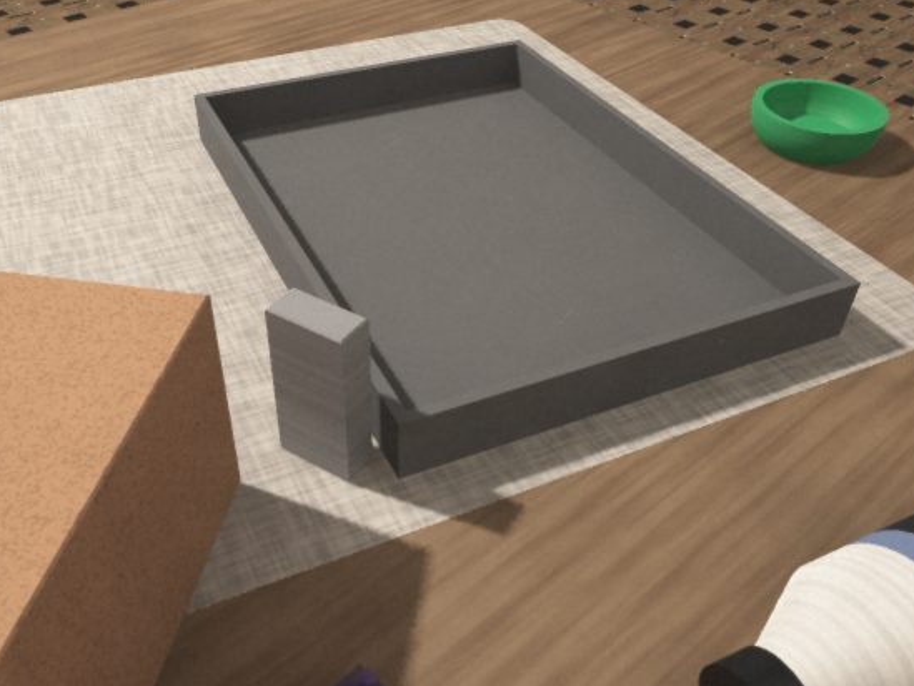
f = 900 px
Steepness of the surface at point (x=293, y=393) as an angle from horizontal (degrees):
90°
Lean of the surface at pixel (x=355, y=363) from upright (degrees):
0°
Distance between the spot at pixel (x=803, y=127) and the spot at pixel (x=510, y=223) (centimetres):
18cm
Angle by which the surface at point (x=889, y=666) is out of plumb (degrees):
50°
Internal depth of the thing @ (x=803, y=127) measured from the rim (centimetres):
2cm
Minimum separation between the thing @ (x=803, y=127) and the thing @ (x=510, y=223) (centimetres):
8cm
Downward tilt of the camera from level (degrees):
39°
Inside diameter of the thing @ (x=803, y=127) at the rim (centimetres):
6cm
